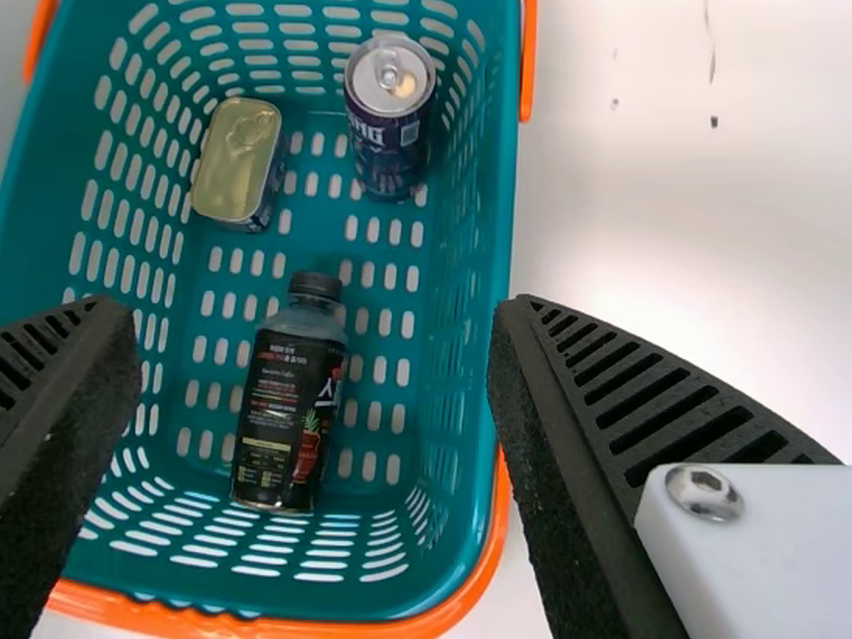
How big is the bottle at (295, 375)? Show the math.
Real span ≈ 16.2 cm
Edges: (271, 509), (314, 272)
Span in the image = sqrt((314 - 271)^2 + (509 - 272)^2) = 241 px
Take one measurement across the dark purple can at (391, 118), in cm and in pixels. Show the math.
Real span ≈ 5.0 cm
Edges: (349, 118), (429, 118)
Span in the image = 429 - 349 = 80 px
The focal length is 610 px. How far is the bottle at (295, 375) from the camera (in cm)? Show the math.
Distance from the camera = focal length * real span / span in the image = 610 * 16.2 / 241 = 41.0 cm
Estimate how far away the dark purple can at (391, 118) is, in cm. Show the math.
Distance from the camera = focal length * real span / span in the image = 610 * 5.0 / 80 = 38.1 cm
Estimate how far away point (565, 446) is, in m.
0.08
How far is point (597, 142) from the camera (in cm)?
36.0
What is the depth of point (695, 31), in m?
0.37
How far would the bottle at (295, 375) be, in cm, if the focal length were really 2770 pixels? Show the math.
Distance from the camera = focal length * real span / span in the image = 2770 * 16.2 / 241 = 186.2 cm
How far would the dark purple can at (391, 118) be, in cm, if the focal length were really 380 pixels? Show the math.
Distance from the camera = focal length * real span / span in the image = 380 * 5.0 / 80 = 23.8 cm
